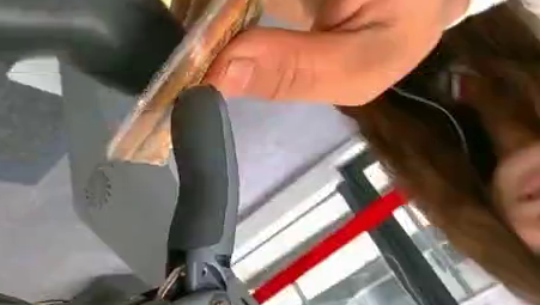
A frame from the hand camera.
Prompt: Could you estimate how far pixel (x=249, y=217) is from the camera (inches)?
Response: 148 inches.

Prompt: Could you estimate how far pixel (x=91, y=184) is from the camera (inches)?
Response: 52 inches.

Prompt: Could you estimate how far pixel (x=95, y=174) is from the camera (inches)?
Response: 52 inches.

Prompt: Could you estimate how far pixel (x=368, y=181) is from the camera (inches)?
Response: 146 inches.

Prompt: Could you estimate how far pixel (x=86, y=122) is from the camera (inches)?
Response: 55 inches.

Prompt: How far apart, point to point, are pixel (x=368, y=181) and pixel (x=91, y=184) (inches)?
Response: approx 104 inches

